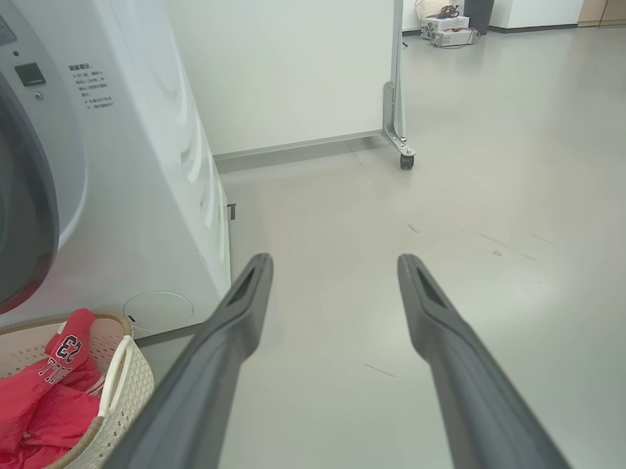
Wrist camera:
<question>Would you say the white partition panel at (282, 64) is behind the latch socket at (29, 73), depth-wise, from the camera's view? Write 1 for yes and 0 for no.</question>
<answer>1</answer>
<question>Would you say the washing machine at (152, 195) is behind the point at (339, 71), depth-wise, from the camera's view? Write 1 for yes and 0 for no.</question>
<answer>0</answer>
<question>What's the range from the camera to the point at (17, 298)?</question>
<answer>Estimated at 35.4 cm.</answer>
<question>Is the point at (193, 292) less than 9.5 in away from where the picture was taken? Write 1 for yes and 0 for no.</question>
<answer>0</answer>
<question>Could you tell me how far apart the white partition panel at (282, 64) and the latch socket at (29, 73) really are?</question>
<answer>approx 69.0 cm</answer>
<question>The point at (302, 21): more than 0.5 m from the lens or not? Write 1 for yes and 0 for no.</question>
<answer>1</answer>
